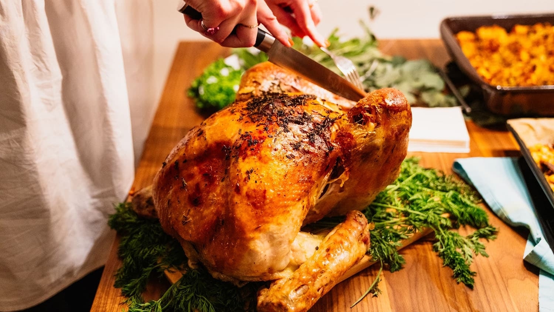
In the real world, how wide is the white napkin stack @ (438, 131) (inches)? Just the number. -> 4.1
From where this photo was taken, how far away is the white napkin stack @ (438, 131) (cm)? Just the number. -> 115.3
